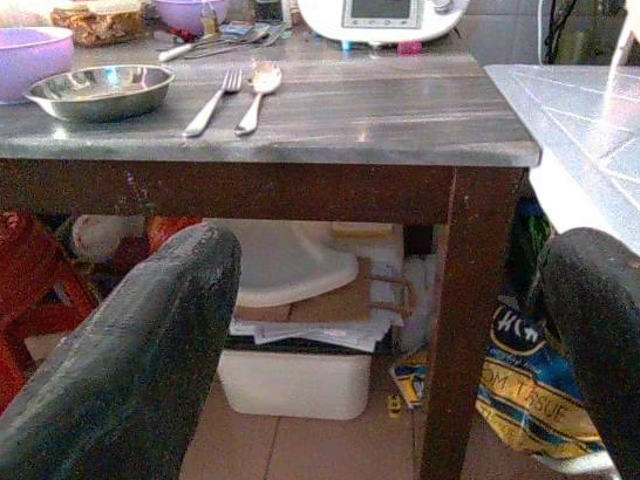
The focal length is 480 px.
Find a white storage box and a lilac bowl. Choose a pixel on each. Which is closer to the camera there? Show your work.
White storage box: at (293, 384), depth ≈ 92.3 cm
Lilac bowl: at (22, 55), depth ≈ 47.8 cm
Comparison: 47.8 < 92.3
Closer: lilac bowl
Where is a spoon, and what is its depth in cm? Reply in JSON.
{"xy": [267, 74], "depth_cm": 54.5}
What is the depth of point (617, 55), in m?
0.669
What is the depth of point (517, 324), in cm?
87.1
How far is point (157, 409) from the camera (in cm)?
6.4
